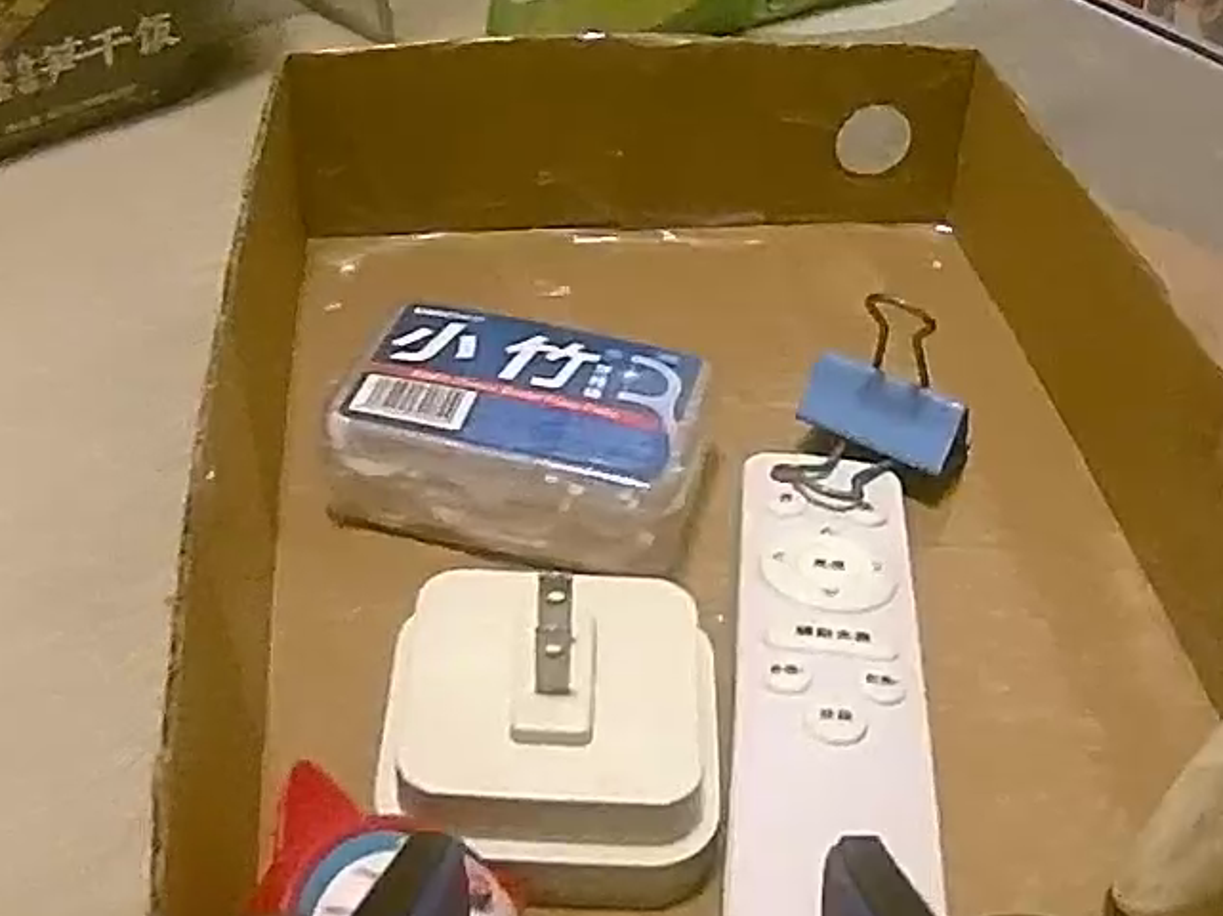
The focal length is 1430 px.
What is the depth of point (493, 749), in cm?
25.1
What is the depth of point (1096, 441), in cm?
36.0
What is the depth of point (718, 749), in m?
0.28
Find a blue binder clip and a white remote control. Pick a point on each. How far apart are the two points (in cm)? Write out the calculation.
Blue binder clip: at (884, 416), depth: about 34.8 cm
White remote control: at (832, 735), depth: about 27.0 cm
Difference in the image plane: about 7.0 cm
Depth difference = 34.8 - 27.0 = 7.8 cm
Straight-line distance = sqrt(difference in the image plane^2 + depth difference^2) = sqrt(7.0^2 + 7.8^2) = 10.5 cm
